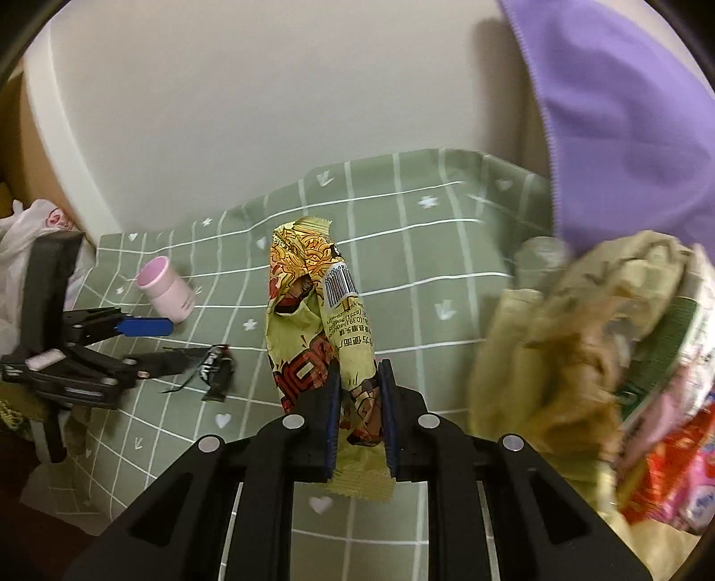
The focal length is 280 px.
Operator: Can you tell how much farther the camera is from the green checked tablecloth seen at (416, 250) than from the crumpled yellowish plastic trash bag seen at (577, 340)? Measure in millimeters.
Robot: 131 millimetres
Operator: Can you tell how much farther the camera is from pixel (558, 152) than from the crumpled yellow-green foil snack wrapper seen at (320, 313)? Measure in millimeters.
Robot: 28 millimetres
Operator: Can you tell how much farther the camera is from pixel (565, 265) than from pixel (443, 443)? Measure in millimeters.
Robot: 87 millimetres
